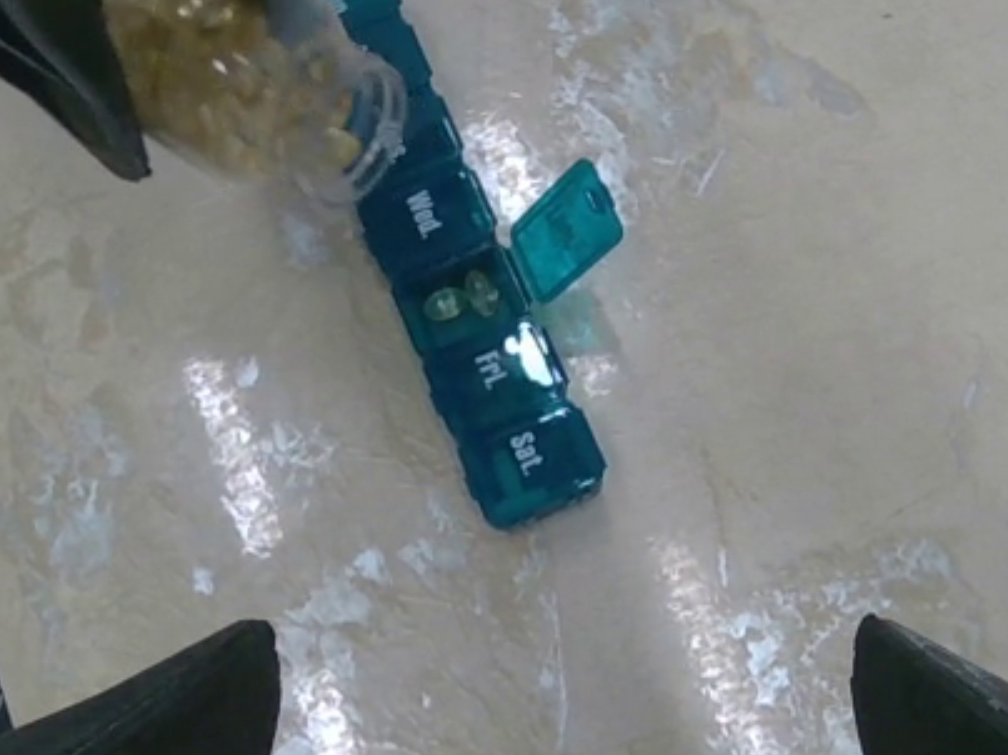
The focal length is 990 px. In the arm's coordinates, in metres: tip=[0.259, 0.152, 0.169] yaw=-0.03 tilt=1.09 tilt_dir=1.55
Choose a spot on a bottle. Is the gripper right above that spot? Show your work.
Bottle: at (248, 81)
Spot straight below the gripper: (574, 687)
Error right in the image: about -0.072 m
Error up in the image: about 0.128 m
Image right, in the arm's axes = (cos(yaw), sin(yaw)) = (cos(-0.03), sin(-0.03)) = (1.000, -0.030)
Image up, in the arm's axes = (-sin(yaw), cos(yaw)) = (0.030, 1.000)
Move = error right * image right + error up * image up = -0.072 * (1.000, -0.030) + 0.128 * (0.030, 1.000) = (-0.068, 0.130) m
Goal = tip + move = (0.259, 0.152) + (-0.068, 0.130) = (0.191, 0.282) m
Length of the move = sqrt((-0.068)^2 + 0.130^2) = 0.147 m
Lined up (within 0.02 m)? 0.147 >= 0.02, so no
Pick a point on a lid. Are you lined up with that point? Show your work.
Lid: at (571, 231)
Spot straight below the gripper: (574, 687)
Error right in the image: about -0.001 m
Error up in the image: about 0.131 m
Image right, in the arm's axes = (cos(yaw), sin(yaw)) = (cos(-0.03), sin(-0.03)) = (1.000, -0.030)
Image up, in the arm's axes = (-sin(yaw), cos(yaw)) = (0.030, 1.000)
Move = error right * image right + error up * image up = -0.001 * (1.000, -0.030) + 0.131 * (0.030, 1.000) = (0.003, 0.131) m
Goal = tip + move = (0.259, 0.152) + (0.003, 0.131) = (0.262, 0.283) m
Length of the move = sqrt(0.003^2 + 0.131^2) = 0.131 m
Lined up (within 0.02 m)? 0.131 >= 0.02, so no
